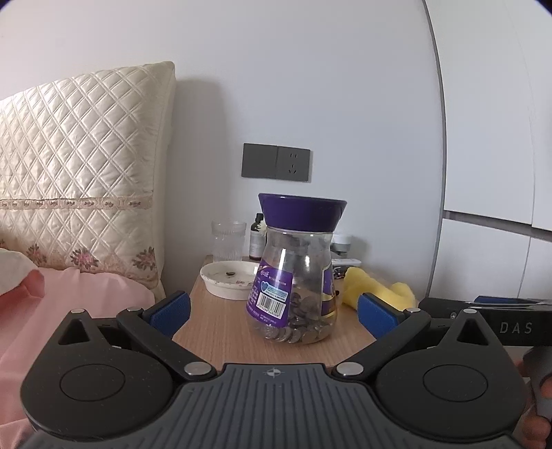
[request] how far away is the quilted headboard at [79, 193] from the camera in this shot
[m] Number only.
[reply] 0.452
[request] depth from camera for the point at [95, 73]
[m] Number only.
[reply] 0.444
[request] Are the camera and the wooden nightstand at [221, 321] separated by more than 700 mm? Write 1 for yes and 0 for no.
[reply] 0
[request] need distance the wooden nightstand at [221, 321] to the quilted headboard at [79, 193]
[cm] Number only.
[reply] 43.4
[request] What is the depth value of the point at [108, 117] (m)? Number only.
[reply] 0.444
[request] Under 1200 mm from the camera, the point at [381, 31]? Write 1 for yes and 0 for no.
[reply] 1
